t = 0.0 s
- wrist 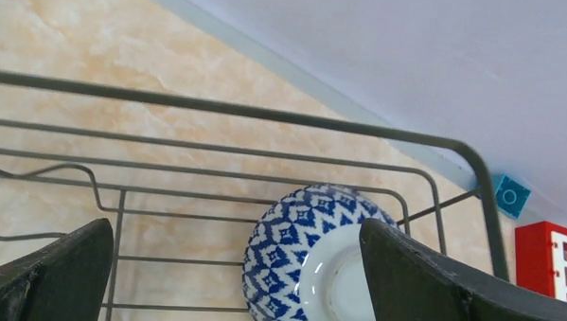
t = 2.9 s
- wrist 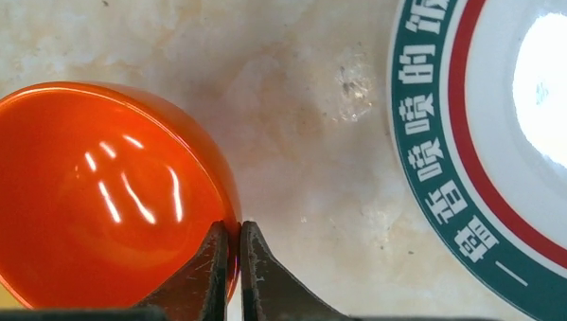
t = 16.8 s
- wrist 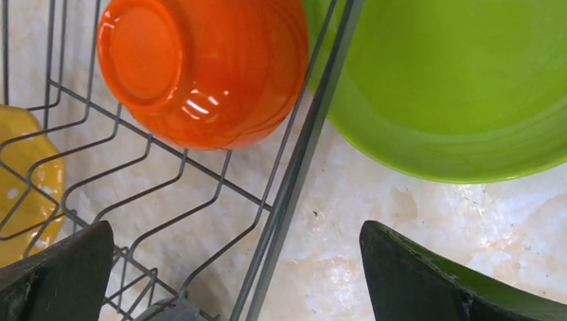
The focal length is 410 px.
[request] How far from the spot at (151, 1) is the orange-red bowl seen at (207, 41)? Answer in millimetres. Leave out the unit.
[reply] 29
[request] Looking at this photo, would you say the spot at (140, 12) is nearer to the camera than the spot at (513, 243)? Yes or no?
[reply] Yes.
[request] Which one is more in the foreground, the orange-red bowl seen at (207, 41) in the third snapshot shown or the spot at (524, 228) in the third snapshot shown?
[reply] orange-red bowl seen at (207, 41) in the third snapshot shown
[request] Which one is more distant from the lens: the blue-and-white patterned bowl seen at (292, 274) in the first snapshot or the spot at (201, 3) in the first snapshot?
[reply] spot at (201, 3) in the first snapshot
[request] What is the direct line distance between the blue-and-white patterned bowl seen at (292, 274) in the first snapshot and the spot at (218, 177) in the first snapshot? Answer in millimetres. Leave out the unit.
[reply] 114
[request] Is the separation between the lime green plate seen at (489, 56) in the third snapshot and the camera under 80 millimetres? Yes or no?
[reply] No.
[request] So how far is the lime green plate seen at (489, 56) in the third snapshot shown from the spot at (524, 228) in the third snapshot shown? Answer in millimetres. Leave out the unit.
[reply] 86
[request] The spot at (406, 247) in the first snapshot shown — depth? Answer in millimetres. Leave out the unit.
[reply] 116
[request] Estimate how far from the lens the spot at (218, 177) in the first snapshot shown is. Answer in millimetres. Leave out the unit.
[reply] 317
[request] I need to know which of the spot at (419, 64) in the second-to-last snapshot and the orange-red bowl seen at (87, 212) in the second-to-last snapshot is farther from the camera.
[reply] orange-red bowl seen at (87, 212) in the second-to-last snapshot
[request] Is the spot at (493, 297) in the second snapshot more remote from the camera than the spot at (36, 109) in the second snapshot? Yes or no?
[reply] Yes.
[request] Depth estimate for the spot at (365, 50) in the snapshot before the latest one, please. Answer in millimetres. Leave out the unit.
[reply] 177
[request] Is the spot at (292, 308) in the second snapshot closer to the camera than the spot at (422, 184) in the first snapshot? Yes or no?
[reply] Yes.
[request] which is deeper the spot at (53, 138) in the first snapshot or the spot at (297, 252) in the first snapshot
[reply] spot at (53, 138) in the first snapshot
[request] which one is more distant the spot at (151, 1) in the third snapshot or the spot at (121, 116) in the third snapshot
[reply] spot at (121, 116) in the third snapshot
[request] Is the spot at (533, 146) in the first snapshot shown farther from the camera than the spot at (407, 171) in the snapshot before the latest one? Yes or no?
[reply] Yes.
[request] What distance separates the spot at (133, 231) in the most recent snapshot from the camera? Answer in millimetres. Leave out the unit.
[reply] 334
